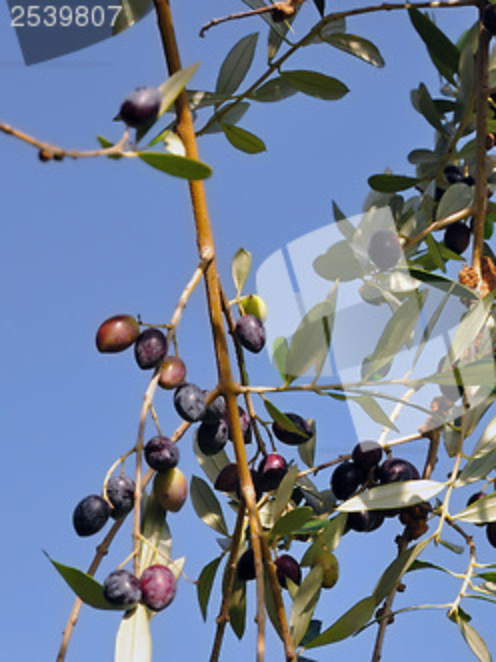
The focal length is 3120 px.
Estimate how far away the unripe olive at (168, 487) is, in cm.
154.2
